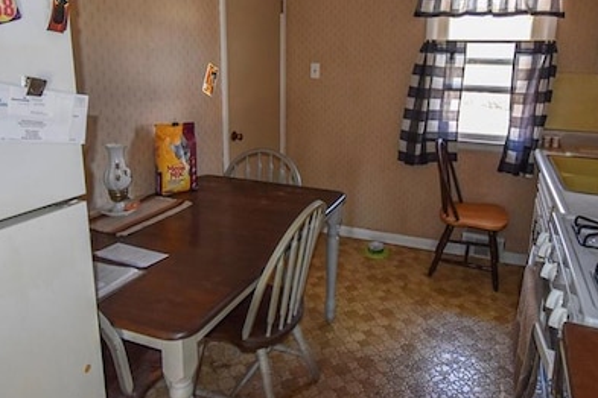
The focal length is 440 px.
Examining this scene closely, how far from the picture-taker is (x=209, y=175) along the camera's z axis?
261 cm

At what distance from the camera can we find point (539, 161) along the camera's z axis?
2330mm

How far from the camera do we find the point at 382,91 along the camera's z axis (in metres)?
3.18

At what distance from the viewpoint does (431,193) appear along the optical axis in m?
3.25

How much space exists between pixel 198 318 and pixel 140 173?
122 centimetres

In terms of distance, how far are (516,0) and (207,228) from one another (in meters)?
2.36

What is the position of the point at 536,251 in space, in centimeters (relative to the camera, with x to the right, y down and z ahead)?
(102, 22, 183)

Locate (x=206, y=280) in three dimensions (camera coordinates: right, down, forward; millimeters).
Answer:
(-271, 237, 1371)

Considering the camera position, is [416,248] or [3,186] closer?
[3,186]

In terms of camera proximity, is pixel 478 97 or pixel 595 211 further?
pixel 478 97

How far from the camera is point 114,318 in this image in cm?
120

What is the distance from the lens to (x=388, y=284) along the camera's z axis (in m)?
2.87

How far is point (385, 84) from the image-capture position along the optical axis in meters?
3.15

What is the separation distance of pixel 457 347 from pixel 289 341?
0.85m

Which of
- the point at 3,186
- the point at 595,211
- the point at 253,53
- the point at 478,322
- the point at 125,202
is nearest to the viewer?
the point at 3,186

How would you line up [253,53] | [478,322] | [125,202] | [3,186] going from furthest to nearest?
[253,53] → [478,322] → [125,202] → [3,186]

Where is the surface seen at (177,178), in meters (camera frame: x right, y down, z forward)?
(-0.58, -0.11, 2.18)

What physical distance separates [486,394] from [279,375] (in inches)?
36.2

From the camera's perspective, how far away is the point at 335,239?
89.4 inches

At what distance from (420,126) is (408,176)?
430 millimetres

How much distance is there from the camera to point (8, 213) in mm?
893

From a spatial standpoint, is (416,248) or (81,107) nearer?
(81,107)

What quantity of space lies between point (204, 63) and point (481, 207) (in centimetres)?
201
